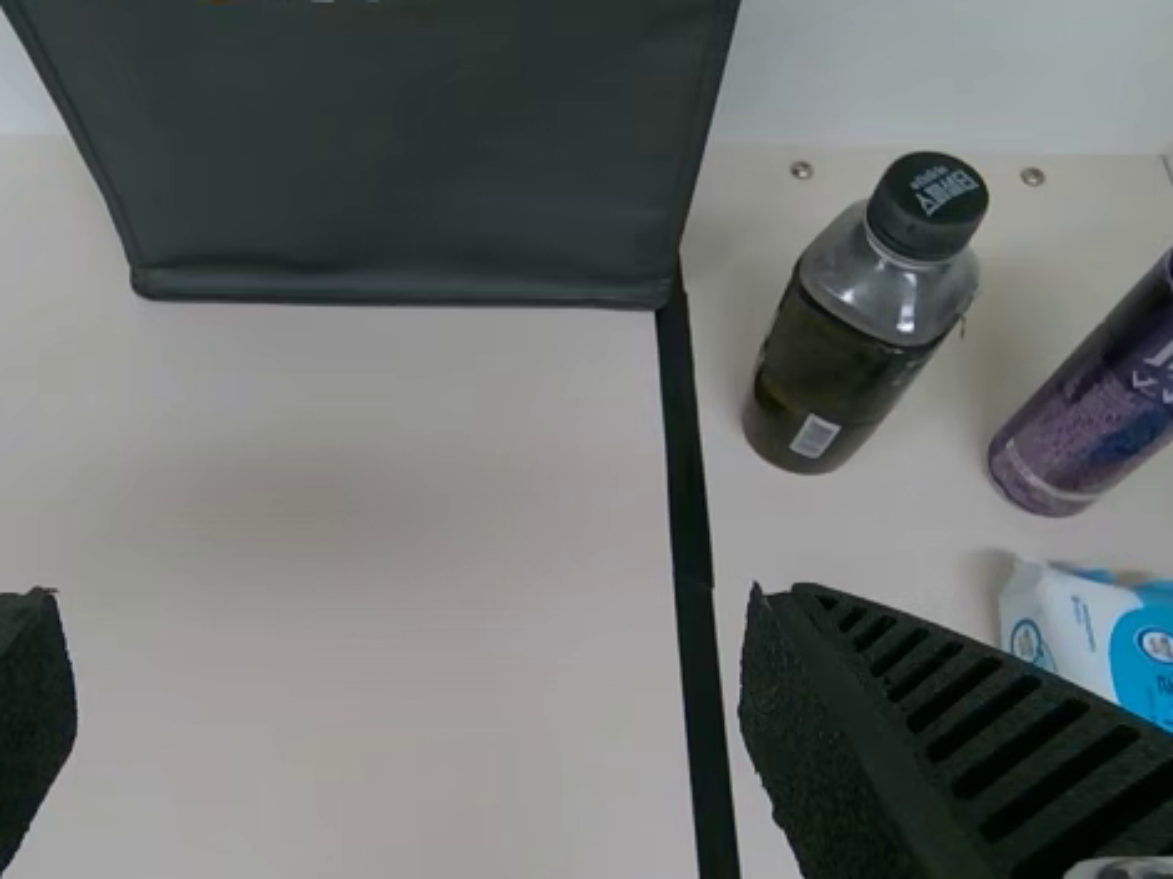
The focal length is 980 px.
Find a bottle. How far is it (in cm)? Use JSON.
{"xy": [862, 317], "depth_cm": 40.2}
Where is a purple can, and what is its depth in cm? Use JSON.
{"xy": [1136, 379], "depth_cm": 40.4}
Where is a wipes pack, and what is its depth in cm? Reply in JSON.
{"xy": [1124, 656], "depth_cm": 42.2}
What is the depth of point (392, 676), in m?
0.456
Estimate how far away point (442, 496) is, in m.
0.497
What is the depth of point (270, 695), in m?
0.450
